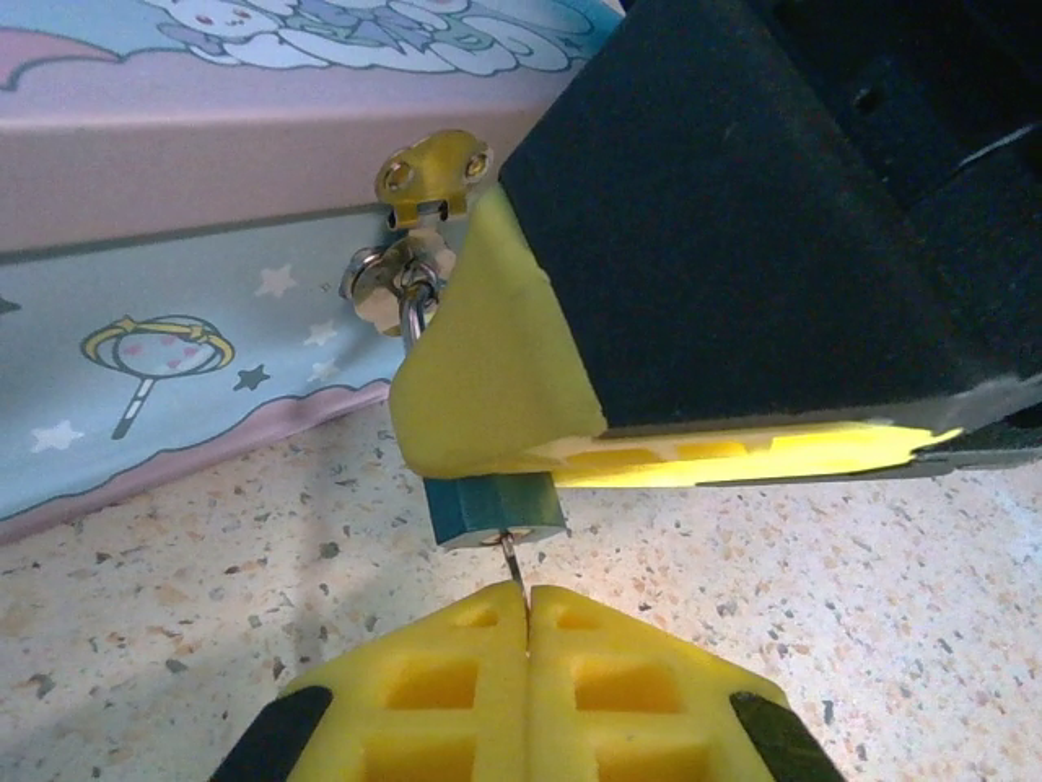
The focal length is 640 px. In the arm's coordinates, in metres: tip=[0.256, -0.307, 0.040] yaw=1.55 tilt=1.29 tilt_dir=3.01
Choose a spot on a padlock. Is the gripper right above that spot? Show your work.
Padlock: at (497, 507)
Where the gripper would land: (529, 623)
Error right in the picture ≈ -0.009 m
Error up in the picture ≈ 0.012 m
Picture right, in the arm's axes = (cos(yaw), sin(yaw)) = (cos(1.55), sin(1.55)) = (0.021, 1.000)
Picture up, in the arm's axes = (-sin(yaw), cos(yaw)) = (-1.000, 0.021)
Move = error right × picture right + error up × picture up = -0.009 × (0.021, 1.000) + 0.012 × (-1.000, 0.021) = (-0.012, -0.009) m
Target = tip + move = (0.256, -0.307) + (-0.012, -0.009) = (0.244, -0.316) m
Distance to move = √((-0.012)² + (-0.009)²) = 0.015 m
Lined up (within 0.02 m)? 0.015 < 0.02, so yes
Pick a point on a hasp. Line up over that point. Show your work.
Hasp: at (432, 168)
Where the gripper would land: (529, 623)
Error right in the picture ≈ -0.031 m
Error up in the picture ≈ 0.049 m
Picture right, in the arm's axes = (cos(yaw), sin(yaw)) = (cos(1.55), sin(1.55)) = (0.021, 1.000)
Picture up, in the arm's axes = (-sin(yaw), cos(yaw)) = (-1.000, 0.021)
Move = error right × picture right + error up × picture up = -0.031 × (0.021, 1.000) + 0.049 × (-1.000, 0.021) = (-0.050, -0.030) m
Target = tip + move = (0.256, -0.307) + (-0.050, -0.030) = (0.206, -0.337) m
Distance to move = √((-0.050)² + (-0.030)²) = 0.058 m
Lined up before the move (within 0.02 m)? 0.058 ≥ 0.02, so no
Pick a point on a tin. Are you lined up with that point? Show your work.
Tin: at (179, 147)
Where the gripper would land: (529, 623)
Error right in the picture ≈ -0.057 m
Error up in the picture ≈ 0.023 m
Picture right, in the arm's axes = (cos(yaw), sin(yaw)) = (cos(1.55), sin(1.55)) = (0.021, 1.000)
Picture up, in the arm's axes = (-sin(yaw), cos(yaw)) = (-1.000, 0.021)
Move = error right × picture right + error up × picture up = -0.057 × (0.021, 1.000) + 0.023 × (-1.000, 0.021) = (-0.024, -0.057) m
Target = tip + move = (0.256, -0.307) + (-0.024, -0.057) = (0.232, -0.364) m
Distance to move = √((-0.024)² + (-0.057)²) = 0.062 m
Lined up (within 0.02 m)? 0.062 ≥ 0.02, so no
